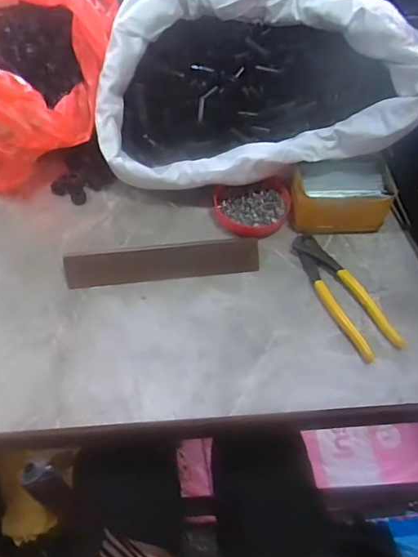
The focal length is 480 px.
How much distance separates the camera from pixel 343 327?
0.523 metres

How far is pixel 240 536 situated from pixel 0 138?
0.629 meters

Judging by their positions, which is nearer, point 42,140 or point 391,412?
point 391,412

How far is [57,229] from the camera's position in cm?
58.6

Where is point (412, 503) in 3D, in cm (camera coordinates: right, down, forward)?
(49.4, 54.6, 116.0)

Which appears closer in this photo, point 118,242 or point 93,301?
point 93,301

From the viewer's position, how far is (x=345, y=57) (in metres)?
0.596

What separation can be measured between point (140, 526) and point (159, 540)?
0.058 meters

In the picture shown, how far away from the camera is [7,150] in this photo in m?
0.555

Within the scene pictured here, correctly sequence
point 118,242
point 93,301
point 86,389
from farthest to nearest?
point 118,242 > point 93,301 > point 86,389

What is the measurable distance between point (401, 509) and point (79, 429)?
100.5cm

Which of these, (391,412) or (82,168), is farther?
(82,168)

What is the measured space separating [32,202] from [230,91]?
0.955ft

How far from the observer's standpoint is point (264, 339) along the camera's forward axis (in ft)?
1.704

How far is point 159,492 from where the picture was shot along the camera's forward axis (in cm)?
107.4

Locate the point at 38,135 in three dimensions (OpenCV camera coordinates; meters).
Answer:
(-0.198, -0.164, 0.565)

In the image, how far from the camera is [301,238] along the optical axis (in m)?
0.587

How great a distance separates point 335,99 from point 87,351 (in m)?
0.417

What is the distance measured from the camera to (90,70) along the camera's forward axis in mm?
638

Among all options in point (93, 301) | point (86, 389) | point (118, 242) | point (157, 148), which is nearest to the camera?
point (86, 389)

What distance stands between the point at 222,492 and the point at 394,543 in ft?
2.158

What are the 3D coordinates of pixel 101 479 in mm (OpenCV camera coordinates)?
(-244, 457, 1065)

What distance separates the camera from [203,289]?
1.817 ft
